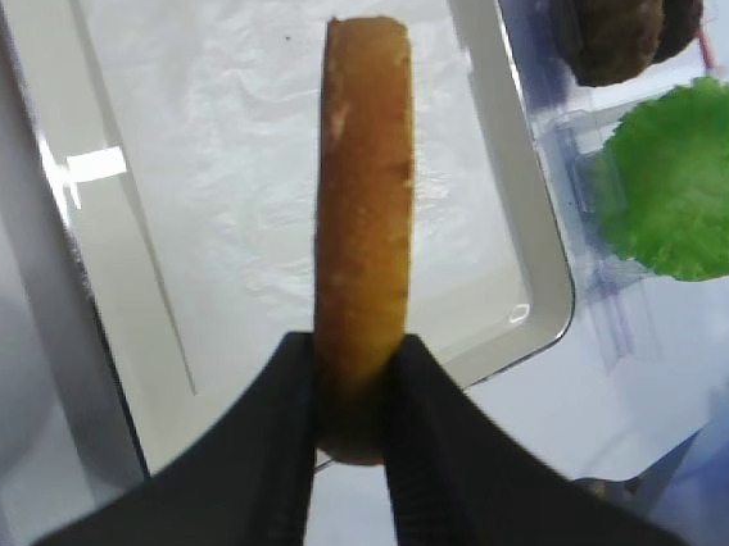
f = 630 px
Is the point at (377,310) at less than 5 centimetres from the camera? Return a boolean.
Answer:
false
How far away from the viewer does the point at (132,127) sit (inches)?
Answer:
11.2
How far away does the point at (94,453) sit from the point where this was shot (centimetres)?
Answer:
28.0
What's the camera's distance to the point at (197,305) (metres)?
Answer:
0.298
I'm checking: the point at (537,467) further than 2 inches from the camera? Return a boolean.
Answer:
true
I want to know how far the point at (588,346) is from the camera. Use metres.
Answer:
0.420
